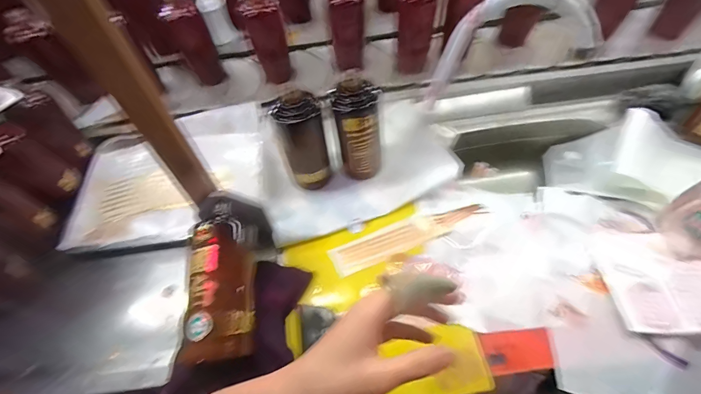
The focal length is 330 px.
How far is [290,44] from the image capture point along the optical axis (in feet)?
2.546

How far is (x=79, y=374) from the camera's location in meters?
0.432

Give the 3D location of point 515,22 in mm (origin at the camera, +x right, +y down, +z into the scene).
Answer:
(377, -397, 751)

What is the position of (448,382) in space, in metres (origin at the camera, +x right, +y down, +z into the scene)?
(0.117, 0.221, 0.392)

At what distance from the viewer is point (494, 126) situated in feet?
2.183

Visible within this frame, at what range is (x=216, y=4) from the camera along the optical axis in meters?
0.768

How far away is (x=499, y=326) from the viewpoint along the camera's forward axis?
0.450 metres

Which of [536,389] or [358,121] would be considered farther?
[536,389]

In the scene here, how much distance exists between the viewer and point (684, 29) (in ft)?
2.429

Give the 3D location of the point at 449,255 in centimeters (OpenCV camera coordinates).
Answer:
(14.8, 8.7, 49.1)

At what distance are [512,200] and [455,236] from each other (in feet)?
0.433

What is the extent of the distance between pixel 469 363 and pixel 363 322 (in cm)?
22.0

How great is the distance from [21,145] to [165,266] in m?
0.292

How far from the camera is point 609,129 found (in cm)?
65.3

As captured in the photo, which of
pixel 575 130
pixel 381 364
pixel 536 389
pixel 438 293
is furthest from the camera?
pixel 536 389

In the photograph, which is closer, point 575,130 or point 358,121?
point 358,121

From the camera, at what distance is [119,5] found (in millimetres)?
647

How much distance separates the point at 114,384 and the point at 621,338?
2.143 ft

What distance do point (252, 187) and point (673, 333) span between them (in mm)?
659

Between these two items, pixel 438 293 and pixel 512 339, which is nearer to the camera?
pixel 438 293

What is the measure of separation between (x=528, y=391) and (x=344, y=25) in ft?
3.508

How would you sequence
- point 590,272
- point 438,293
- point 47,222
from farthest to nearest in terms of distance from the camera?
1. point 47,222
2. point 590,272
3. point 438,293

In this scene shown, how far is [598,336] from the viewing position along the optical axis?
41.9cm
